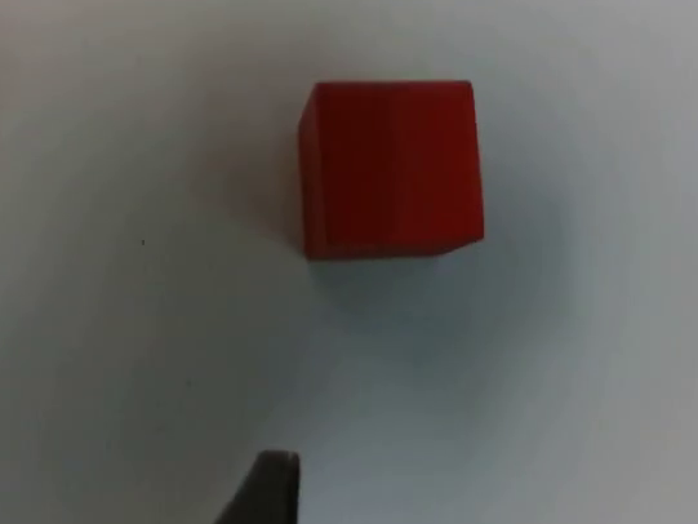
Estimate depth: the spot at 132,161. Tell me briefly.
It's 27.1 cm away.

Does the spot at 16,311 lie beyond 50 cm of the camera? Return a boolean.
False

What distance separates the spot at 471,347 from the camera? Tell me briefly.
About 28.2 cm.

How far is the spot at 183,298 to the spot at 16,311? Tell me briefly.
~5.4 cm

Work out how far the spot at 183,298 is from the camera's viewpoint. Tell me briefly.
Close to 26.7 cm.

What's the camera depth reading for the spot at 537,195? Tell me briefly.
Roughly 29.5 cm from the viewpoint.

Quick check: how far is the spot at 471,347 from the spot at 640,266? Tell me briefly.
Roughly 7.2 cm in a straight line.

